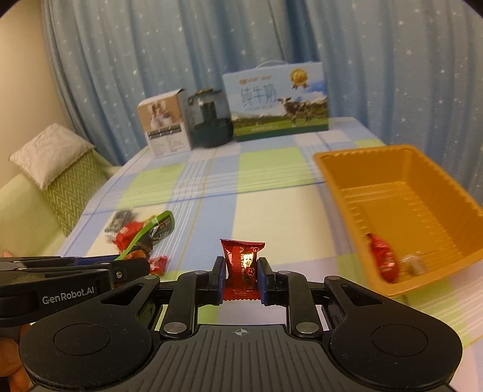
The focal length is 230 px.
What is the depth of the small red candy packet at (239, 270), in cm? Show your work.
True size ≈ 3.9 cm
Opposite edges: (237, 299), (243, 241)
Size in the image = √((243 - 237)² + (299 - 241)²) = 58 px
Distance = focal length · true size / size in the image = 230 · 3.9 / 58 = 15.5 cm
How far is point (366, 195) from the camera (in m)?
0.351
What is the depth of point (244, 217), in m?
0.374
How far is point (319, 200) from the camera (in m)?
0.370
